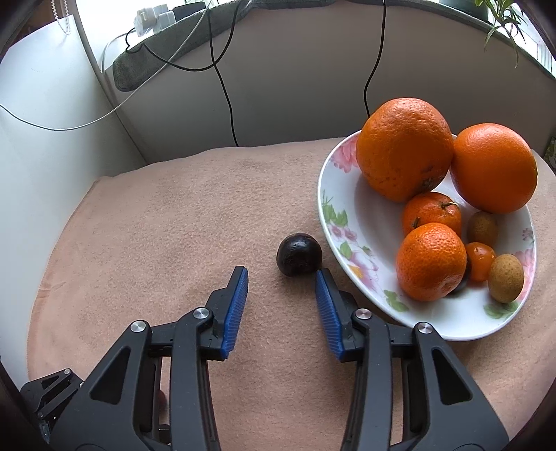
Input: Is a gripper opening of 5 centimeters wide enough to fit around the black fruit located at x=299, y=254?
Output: Yes
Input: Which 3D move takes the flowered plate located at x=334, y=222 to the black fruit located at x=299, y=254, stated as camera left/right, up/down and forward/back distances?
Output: 1.9 centimeters left / 1.8 centimeters down / 0.5 centimeters forward
